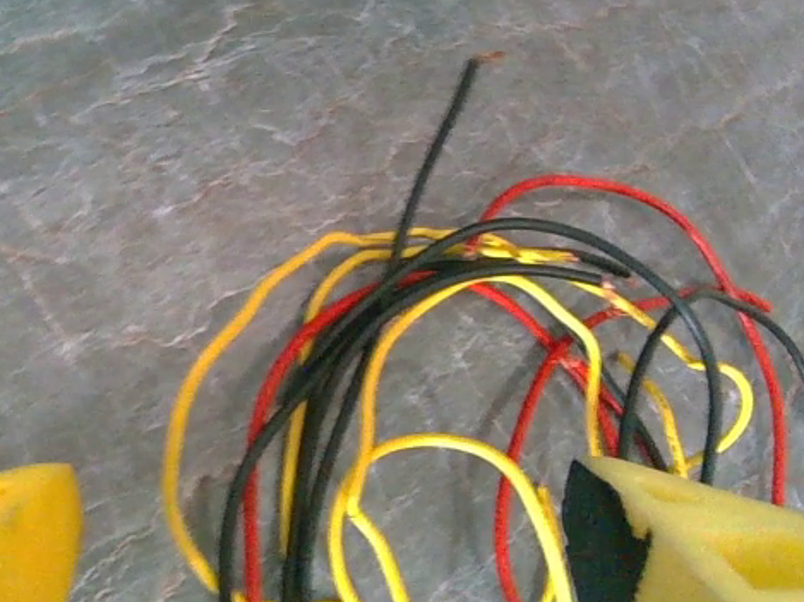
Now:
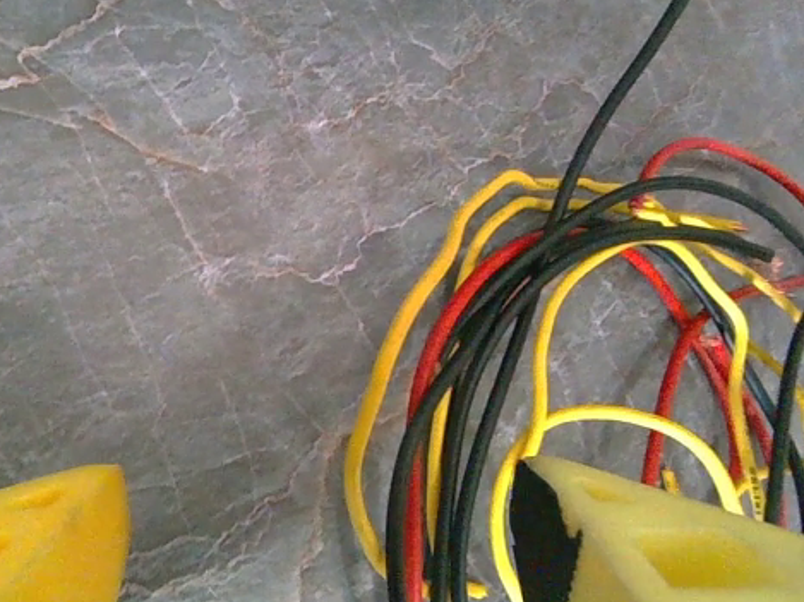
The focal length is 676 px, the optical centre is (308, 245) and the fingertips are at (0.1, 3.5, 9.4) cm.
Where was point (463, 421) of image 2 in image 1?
[308, 456]
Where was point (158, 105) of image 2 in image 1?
[17, 212]
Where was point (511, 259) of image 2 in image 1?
[349, 308]
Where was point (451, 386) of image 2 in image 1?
[295, 426]
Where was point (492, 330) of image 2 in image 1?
[332, 373]
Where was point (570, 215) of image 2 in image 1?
[404, 263]
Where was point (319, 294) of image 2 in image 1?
[173, 356]
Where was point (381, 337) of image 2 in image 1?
[234, 388]
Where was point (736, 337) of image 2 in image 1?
[589, 357]
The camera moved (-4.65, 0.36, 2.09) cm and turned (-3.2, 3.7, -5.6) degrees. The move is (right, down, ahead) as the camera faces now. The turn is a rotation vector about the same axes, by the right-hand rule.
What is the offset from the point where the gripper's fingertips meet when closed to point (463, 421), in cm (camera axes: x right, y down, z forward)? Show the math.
Match in image 1: (308, 456)
Lens distortion: small
With the camera's turn undone = (308, 456) rotated by (3.2, -3.7, 5.6) degrees = (246, 413)
Parallax in x = 246 - 463 = -217 px
Pixels from centre = 246 - 308 = -62 px
Depth = (focal length * move right - pixels from centre * move ahead) / parallax = (676 * (-4.65) - (-62) * 2.09) / (-217) = (-3143.4 - (-129.58)) / (-217) = -3013.82 / (-217) = 13.9 cm
Right of the camera = (x - centre x) * depth / focal length = (463 - 308) * 13.9 / 676 = 3.2 cm
Down from the camera = (y - centre y) * depth / focal length = (421 - 245) * 13.9 / 676 = 3.6 cm
Offset = (right, down, depth) - fingertips = (3.2, 3.6, 13.9) - (0.1, 3.5, 9.4) = (3.1, 0.1, 4.5) cm
Would closing now pinch that exact spot? no
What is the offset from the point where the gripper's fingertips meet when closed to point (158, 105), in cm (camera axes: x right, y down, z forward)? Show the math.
Match in image 1: (17, 212)
Lens distortion: small
With the camera's turn undone = (17, 212) rotated by (3.2, -3.7, 5.6) degrees = (-31, 141)
Parallax in x = -31 - 158 = -189 px
Pixels from centre = -31 - 308 = -339 px
Depth = (focal length * move right - pixels from centre * move ahead) / parallax = (676 * (-4.65) - (-339) * 2.09) / (-189) = (-3143.4 - (-708.51)) / (-189) = -2434.89 / (-189) = 12.9 cm
Right of the camera = (x - centre x) * depth / focal length = (158 - 308) * 12.9 / 676 = -2.9 cm
Down from the camera = (y - centre y) * depth / focal length = (105 - 245) * 12.9 / 676 = -2.7 cm
Offset = (right, down, depth) - fingertips = (-2.9, -2.7, 12.9) - (0.1, 3.5, 9.4) = (-3.0, -6.2, 3.5) cm
Would closing now pinch that exact spot? no
